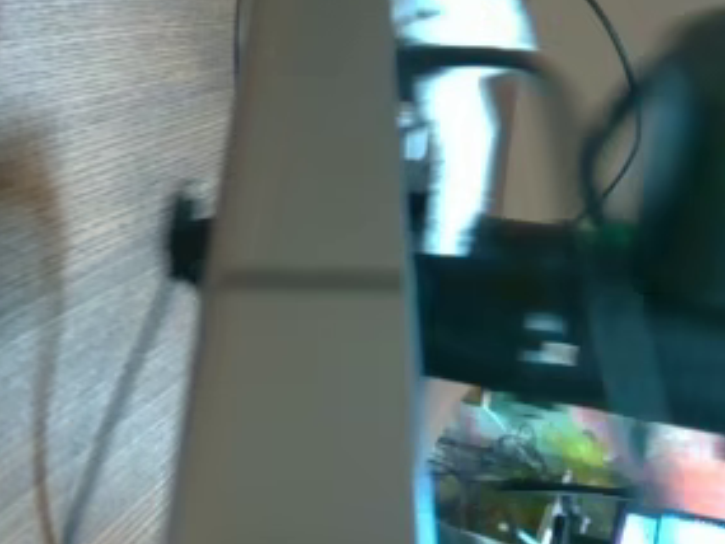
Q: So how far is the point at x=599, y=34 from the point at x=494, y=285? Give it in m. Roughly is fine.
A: Roughly 0.71 m in a straight line.
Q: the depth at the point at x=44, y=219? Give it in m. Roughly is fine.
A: The camera is 0.28 m from the point at x=44, y=219.
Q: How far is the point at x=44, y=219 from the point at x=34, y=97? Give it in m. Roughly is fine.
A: Somewhere around 0.04 m.
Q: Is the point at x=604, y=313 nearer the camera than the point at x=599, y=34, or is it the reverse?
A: the point at x=604, y=313
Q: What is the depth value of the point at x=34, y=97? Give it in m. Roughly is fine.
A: Depth: 0.27 m.
